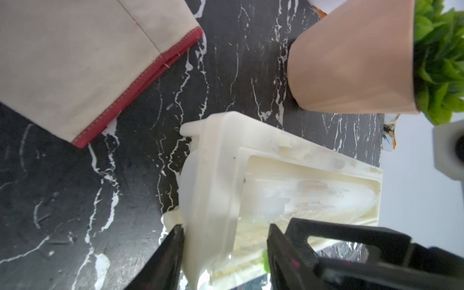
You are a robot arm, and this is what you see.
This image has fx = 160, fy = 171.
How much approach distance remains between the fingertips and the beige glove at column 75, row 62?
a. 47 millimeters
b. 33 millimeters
a
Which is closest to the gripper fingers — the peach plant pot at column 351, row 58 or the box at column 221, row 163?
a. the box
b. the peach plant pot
a
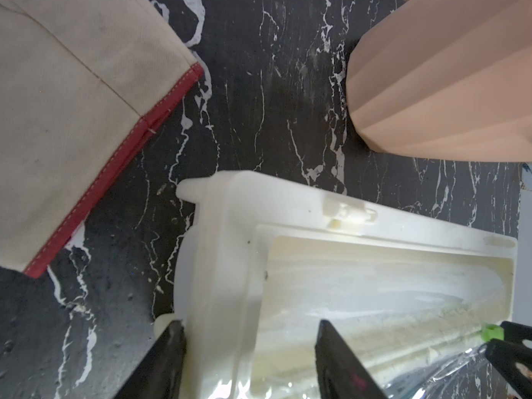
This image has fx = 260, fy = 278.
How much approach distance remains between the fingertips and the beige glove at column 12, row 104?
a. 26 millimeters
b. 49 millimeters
b
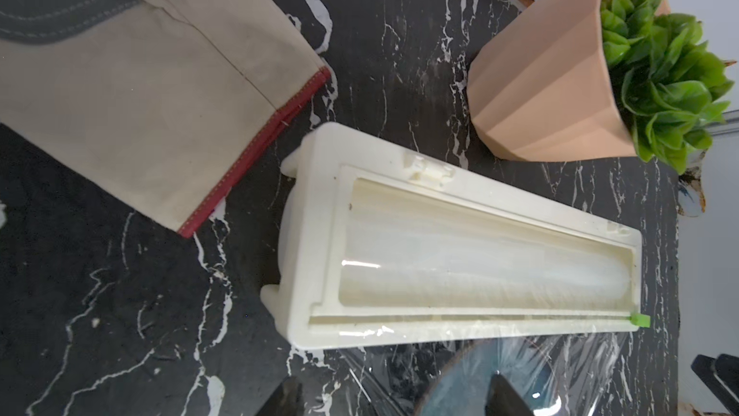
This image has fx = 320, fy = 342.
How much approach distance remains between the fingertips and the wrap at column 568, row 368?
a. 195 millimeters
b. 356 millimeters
a
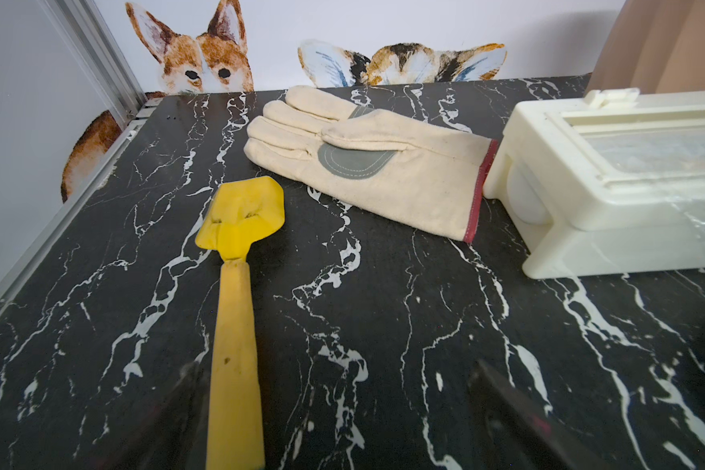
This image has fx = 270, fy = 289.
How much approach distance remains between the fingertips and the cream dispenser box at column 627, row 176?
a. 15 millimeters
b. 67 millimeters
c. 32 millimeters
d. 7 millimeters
b
